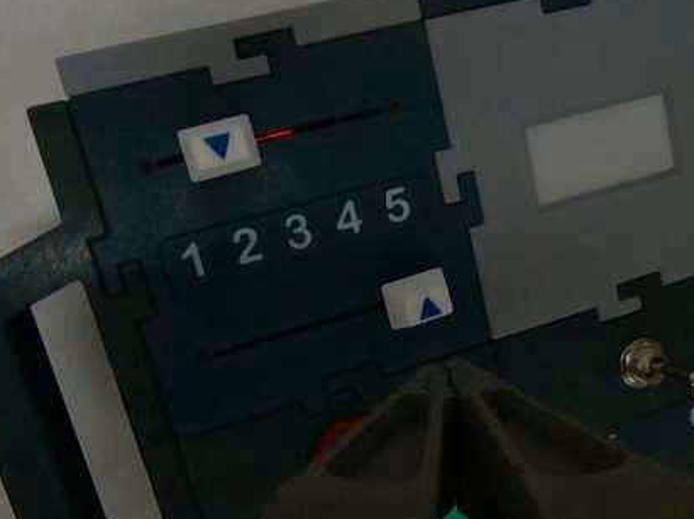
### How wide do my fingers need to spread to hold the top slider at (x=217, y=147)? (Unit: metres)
0.018 metres

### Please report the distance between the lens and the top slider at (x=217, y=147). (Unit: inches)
7.3 inches

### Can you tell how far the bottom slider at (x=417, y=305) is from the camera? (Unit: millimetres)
208 millimetres

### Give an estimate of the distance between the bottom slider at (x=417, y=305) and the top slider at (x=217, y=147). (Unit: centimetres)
6.9 centimetres

